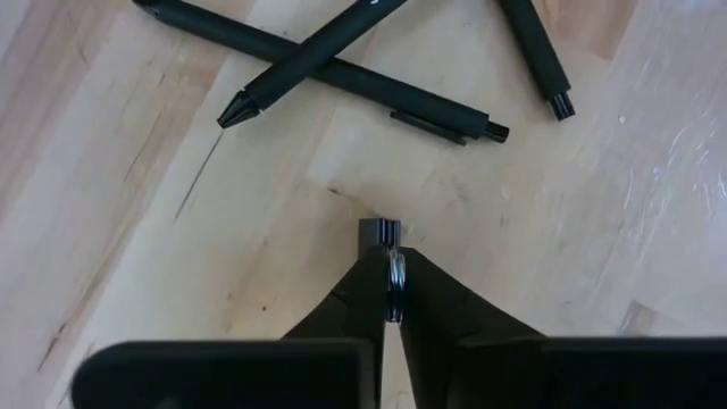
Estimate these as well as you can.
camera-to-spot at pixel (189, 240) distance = 13.3cm.
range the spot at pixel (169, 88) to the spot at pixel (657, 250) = 19.3cm.
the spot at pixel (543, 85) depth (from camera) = 13.5cm.
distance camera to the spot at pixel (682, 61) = 14.2cm.
